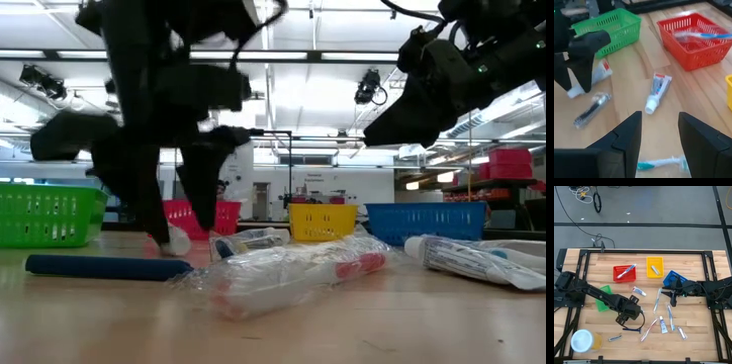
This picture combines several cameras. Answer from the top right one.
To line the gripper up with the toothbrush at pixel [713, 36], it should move 12.3 cm right and 4.4 cm up.
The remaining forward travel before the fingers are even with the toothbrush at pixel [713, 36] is 24.8 cm.
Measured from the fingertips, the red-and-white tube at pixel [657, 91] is 17.2 cm away.
